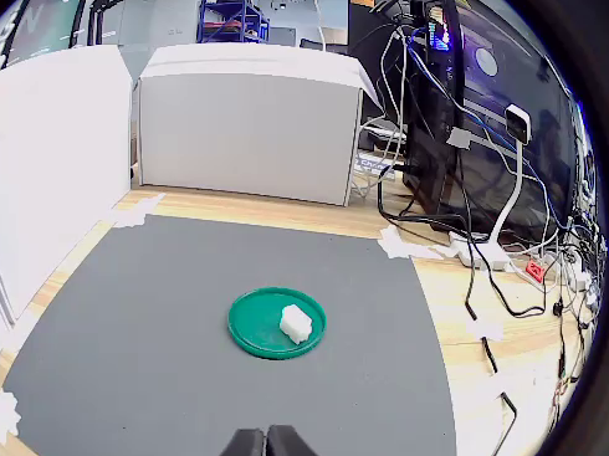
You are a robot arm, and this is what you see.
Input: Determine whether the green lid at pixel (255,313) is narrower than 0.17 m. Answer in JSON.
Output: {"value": true}
